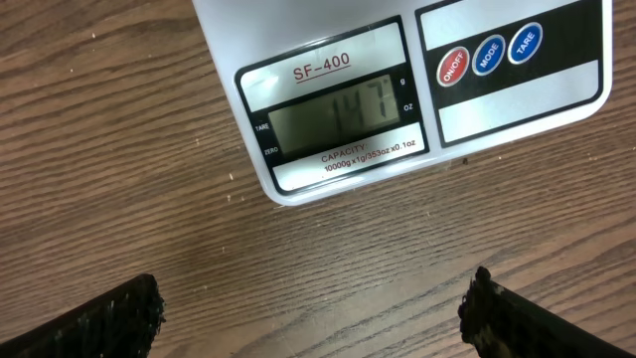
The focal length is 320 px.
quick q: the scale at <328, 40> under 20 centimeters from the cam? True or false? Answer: true
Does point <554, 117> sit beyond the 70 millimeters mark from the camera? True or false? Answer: true
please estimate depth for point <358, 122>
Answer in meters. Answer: approx. 0.135 meters
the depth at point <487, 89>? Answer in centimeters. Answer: approx. 13.1 centimeters
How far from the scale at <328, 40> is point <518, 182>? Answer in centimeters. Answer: approx. 11.3 centimeters
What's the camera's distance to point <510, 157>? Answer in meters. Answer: approx. 0.154 meters
